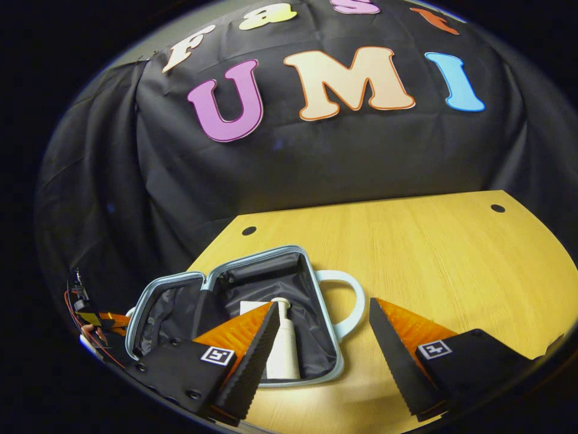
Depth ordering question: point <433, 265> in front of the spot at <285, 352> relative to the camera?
no
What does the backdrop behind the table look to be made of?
It looks like black fabric.
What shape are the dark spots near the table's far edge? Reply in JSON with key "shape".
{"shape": "round"}
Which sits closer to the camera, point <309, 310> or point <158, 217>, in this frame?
That would be point <309, 310>.
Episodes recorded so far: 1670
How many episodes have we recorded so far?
We've recorded 1670 episodes so far.
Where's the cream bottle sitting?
The cream bottle is inside the open case on the table.
